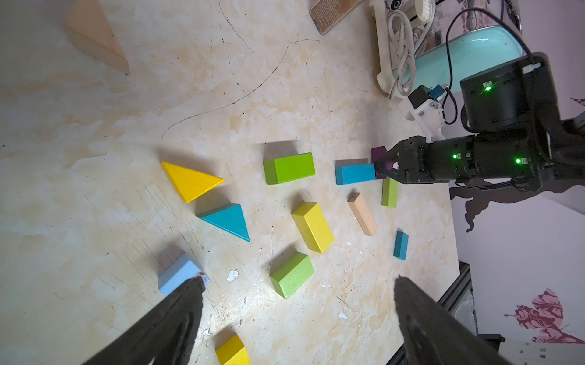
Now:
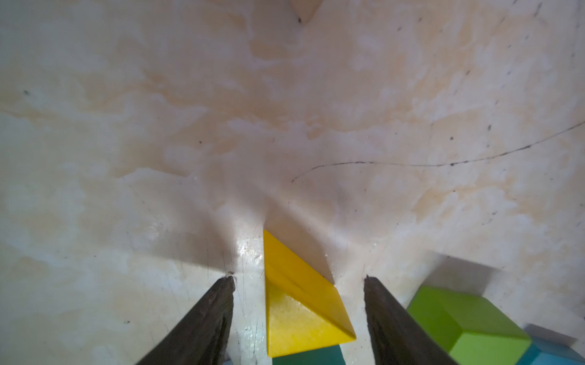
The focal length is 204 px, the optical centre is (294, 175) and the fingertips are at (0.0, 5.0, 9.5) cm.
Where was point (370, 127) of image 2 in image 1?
[184, 102]
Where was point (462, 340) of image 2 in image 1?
[277, 163]
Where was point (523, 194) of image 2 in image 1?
[276, 103]
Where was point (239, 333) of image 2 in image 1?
[181, 232]
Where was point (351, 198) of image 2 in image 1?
[196, 134]
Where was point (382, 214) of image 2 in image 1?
[217, 136]
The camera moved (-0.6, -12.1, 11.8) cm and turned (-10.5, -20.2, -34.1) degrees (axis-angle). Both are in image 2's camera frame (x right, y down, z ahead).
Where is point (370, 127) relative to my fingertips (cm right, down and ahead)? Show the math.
In image 1: (184, 102)
Lens distortion: small
With the camera's turn undone = (184, 102) rotated by (10.5, 20.2, 34.1) degrees = (324, 35)
Parallax in y = 35 − 127 = -92 px
Pixels from centre = 35 − 175 = -140 px
Depth = (focal length × move down − pixels from centre × move ahead) ÷ parallax = (204 × (-12.1) − (-140) × 11.8) ÷ (-92) = (-2468.4 − (-1652)) ÷ (-92) = -816.4 ÷ (-92) = 8.9 cm
Right of the camera ≈ 3.3 cm
Down from the camera ≈ -1.9 cm
From the fingertips = (right, down, depth) − fingertips = (3.3, -1.9, 8.9) − (0.0, 5.0, 9.5) = (3.3, -6.9, -0.6) cm
Between the fingers? no
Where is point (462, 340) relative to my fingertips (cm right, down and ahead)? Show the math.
In image 1: (277, 163)
Lens distortion: small
With the camera's turn undone = (277, 163) rotated by (10.5, 20.2, 34.1) degrees = (369, 139)
Parallax in y = 139 − 340 = -201 px
Pixels from centre = 139 − 175 = -36 px
Depth = (focal length × move down − pixels from centre × move ahead) ÷ parallax = (204 × (-12.1) − (-36) × 11.8) ÷ (-201) = (-2468.4 − (-424.8)) ÷ (-201) = -2043.6 ÷ (-201) = 10.2 cm
Right of the camera ≈ 8.5 cm
Down from the camera ≈ 7.8 cm
From the fingertips = (right, down, depth) − fingertips = (8.5, 7.8, 10.2) − (0.0, 5.0, 9.5) = (8.5, 2.8, 0.7) cm
Between the fingers? no
